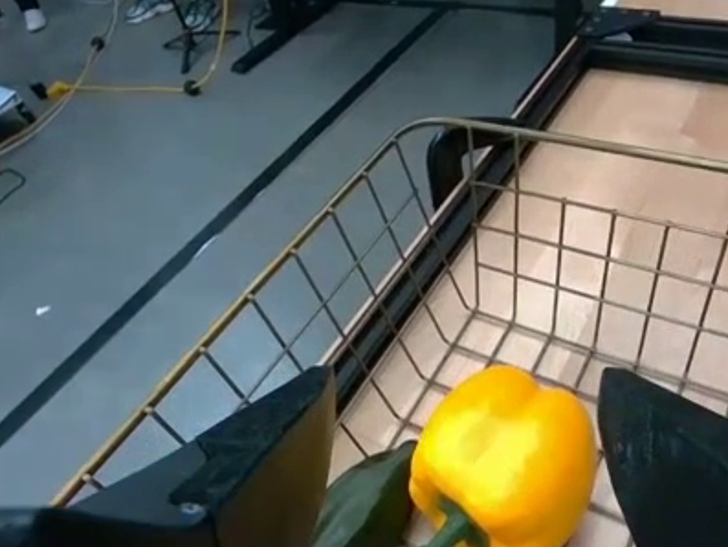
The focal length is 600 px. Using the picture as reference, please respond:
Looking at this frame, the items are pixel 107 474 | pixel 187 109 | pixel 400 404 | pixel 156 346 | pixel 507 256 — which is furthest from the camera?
pixel 187 109

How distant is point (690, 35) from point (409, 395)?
428mm

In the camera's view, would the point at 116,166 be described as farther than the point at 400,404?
Yes

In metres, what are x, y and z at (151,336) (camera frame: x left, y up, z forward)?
(0.521, -0.157, 1.514)

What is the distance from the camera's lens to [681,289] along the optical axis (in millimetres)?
352

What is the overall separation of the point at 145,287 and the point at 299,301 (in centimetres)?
46.0

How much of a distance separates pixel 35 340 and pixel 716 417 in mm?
1768

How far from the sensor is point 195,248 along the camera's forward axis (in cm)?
172.8

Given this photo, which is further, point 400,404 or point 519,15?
point 519,15

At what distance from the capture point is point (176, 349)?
146.5 centimetres

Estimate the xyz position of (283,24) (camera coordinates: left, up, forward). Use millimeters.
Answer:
(347, 1087, 2662)

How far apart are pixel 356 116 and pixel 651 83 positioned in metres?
1.622

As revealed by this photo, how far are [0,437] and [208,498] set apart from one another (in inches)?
62.80

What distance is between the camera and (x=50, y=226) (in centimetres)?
195.9

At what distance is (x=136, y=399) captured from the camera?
1.387 metres

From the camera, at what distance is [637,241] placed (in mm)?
387

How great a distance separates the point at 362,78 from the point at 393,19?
19.61 inches

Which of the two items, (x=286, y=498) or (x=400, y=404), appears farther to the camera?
(x=400, y=404)

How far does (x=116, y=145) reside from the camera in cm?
223.9

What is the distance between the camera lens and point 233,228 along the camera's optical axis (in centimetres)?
175.4

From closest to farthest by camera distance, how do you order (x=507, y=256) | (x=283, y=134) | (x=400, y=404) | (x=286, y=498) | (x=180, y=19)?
(x=286, y=498), (x=400, y=404), (x=507, y=256), (x=283, y=134), (x=180, y=19)

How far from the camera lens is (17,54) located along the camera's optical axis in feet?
10.003

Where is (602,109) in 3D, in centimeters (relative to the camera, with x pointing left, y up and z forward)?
(-20.6, 14.2, 49.8)
